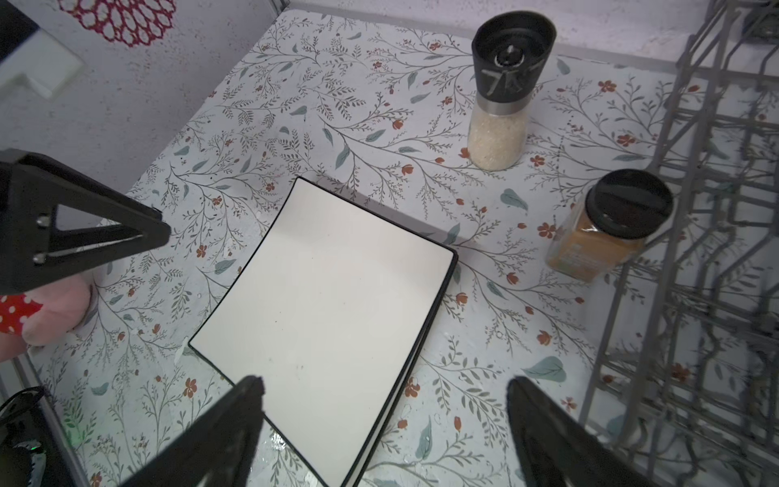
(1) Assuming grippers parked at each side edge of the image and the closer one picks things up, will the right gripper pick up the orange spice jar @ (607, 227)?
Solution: Yes
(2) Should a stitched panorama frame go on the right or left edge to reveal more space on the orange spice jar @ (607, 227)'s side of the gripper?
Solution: Right
